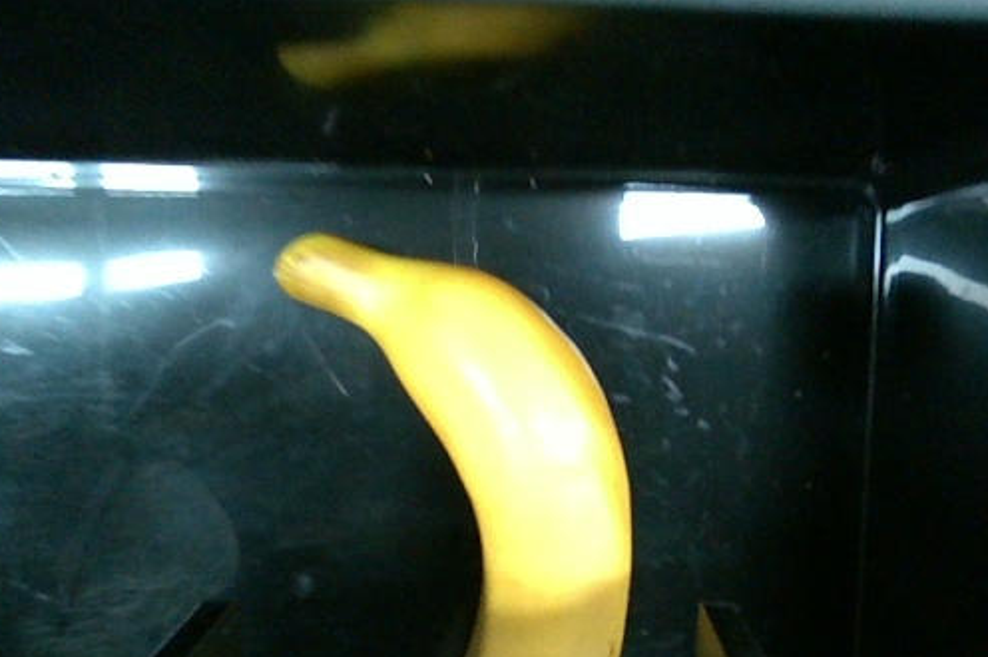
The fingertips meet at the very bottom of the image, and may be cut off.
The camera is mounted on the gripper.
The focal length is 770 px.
The banana at pixel column 504, row 389 sits 16.4 centimetres from the camera.
Taken left-right from the claw, the banana at pixel column 504, row 389 is located 0.8 centimetres right.
